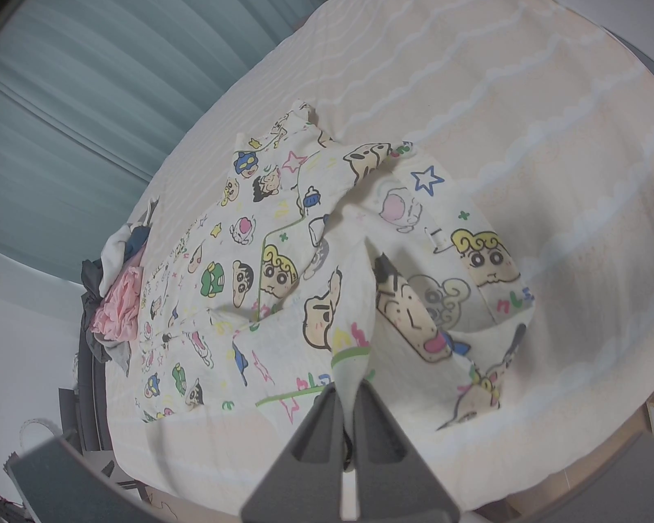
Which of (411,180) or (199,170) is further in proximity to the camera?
(199,170)

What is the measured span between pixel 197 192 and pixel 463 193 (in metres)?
0.49

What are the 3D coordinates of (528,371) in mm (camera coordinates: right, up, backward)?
(121, -66, -85)

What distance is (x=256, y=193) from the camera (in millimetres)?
266

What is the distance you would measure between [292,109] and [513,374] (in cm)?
42.8

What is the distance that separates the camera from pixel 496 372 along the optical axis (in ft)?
0.27

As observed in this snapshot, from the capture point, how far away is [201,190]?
0.41 metres

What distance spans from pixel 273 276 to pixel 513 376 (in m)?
0.20

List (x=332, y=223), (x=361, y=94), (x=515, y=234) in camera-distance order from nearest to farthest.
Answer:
(x=515, y=234) < (x=332, y=223) < (x=361, y=94)

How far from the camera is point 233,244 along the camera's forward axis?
259 mm

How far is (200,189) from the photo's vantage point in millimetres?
419

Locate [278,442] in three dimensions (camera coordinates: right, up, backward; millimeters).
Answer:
(-45, -156, -145)

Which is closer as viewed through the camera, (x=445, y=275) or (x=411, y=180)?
(x=445, y=275)

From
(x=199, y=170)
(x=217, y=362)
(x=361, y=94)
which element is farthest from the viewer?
(x=199, y=170)

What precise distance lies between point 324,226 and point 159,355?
37.2 cm

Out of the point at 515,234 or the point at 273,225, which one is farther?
the point at 273,225

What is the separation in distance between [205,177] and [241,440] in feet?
1.61

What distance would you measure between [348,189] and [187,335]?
0.882 feet

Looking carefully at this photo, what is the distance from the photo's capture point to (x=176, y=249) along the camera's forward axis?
355 millimetres

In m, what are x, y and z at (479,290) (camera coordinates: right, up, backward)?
(0.094, -0.017, -0.111)

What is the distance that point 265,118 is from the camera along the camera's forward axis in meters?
0.37

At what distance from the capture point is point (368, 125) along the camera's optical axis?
212 millimetres

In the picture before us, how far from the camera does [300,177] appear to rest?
0.616ft
